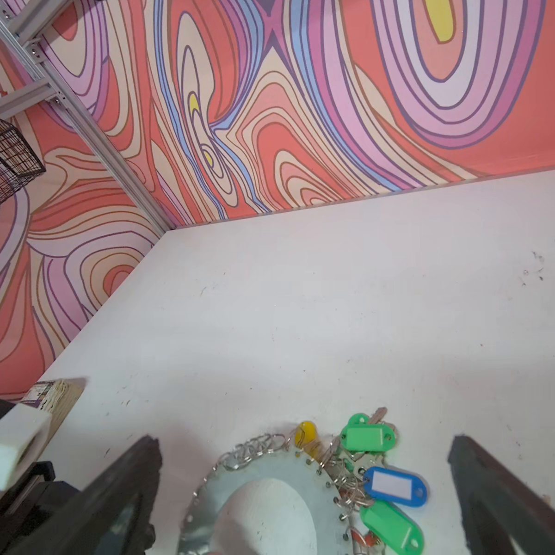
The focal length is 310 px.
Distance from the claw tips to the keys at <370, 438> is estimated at 8.7 inches.
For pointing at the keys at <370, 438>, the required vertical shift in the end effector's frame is down.
